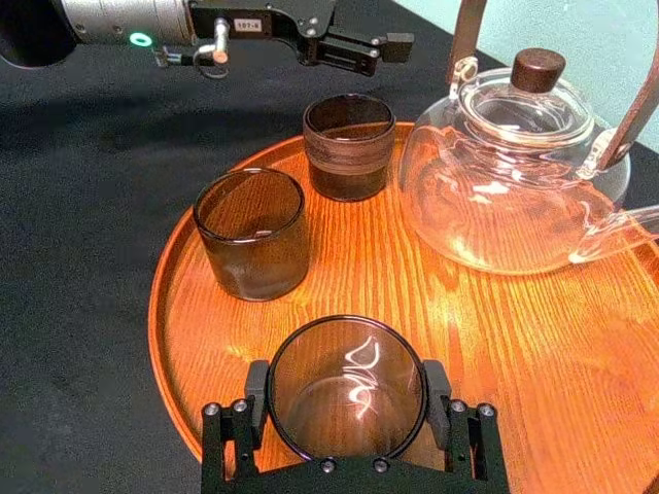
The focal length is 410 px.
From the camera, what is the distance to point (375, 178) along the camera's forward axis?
320 millimetres

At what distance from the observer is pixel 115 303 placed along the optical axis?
270mm

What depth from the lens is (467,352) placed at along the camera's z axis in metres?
0.233

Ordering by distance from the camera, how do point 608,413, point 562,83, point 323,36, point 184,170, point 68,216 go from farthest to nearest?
point 184,170 > point 68,216 > point 323,36 > point 562,83 > point 608,413

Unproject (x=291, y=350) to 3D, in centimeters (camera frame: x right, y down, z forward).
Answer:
(-1.8, 4.3, 18.1)

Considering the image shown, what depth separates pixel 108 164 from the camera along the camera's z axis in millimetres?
378

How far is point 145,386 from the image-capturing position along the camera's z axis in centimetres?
22.9

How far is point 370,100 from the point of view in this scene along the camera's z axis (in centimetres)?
32.7

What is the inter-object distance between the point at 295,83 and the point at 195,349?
1.142ft

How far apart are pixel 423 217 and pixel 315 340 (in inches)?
4.95

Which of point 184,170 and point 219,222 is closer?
point 219,222

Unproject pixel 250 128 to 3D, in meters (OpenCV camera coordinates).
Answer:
(-0.082, -0.127, 0.411)

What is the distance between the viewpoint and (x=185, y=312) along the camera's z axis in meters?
0.258

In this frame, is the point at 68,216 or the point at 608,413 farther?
the point at 68,216

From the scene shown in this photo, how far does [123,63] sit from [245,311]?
454 mm

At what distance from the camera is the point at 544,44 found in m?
0.457

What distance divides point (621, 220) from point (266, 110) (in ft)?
1.119
